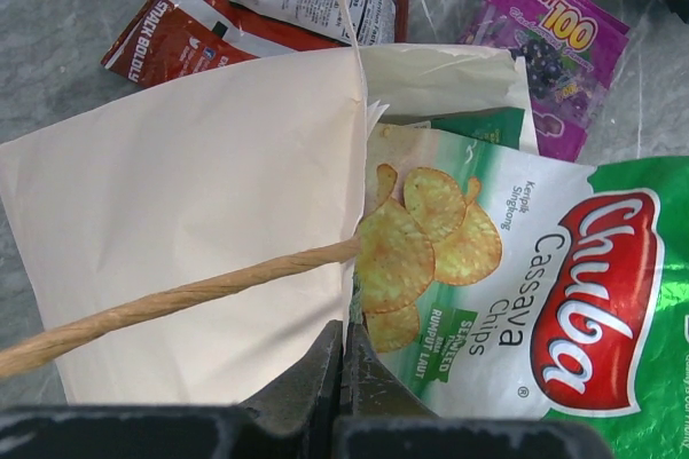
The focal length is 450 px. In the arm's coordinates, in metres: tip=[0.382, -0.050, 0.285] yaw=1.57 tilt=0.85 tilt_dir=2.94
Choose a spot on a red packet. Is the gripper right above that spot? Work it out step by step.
Red packet: at (173, 34)
Where the gripper would land: (308, 284)
Error right in the image ≈ -0.105 m
Error up in the image ≈ 0.199 m
Image right, in the arm's axes = (cos(yaw), sin(yaw)) = (cos(1.57), sin(1.57)) = (0.001, 1.000)
Image up, in the arm's axes = (-sin(yaw), cos(yaw)) = (-1.000, 0.001)
Move = error right × image right + error up × image up = -0.105 × (0.001, 1.000) + 0.199 × (-1.000, 0.001) = (-0.199, -0.105) m
New position = tip + move = (0.382, -0.050) + (-0.199, -0.105) = (0.183, -0.155) m
Distance to move = √((-0.199)² + (-0.105)²) = 0.225 m
Lined up (within 0.02 m)? 0.225 ≥ 0.02, so no
